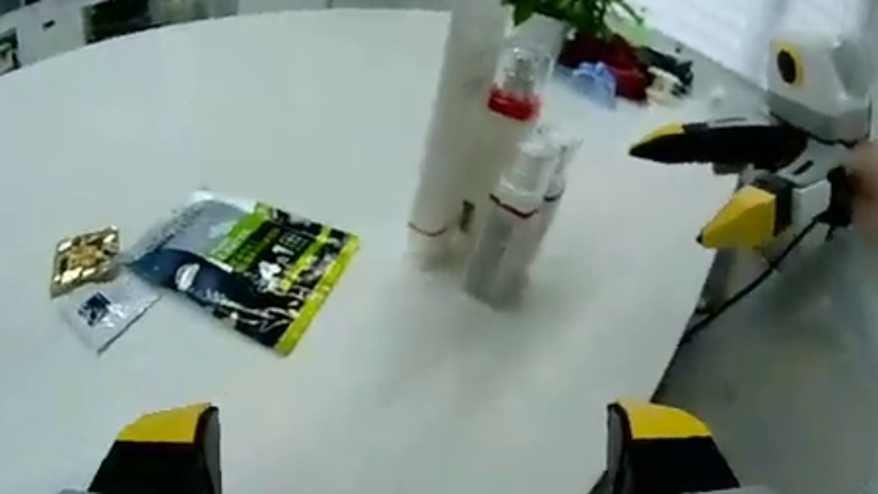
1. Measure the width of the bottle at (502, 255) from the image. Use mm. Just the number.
32
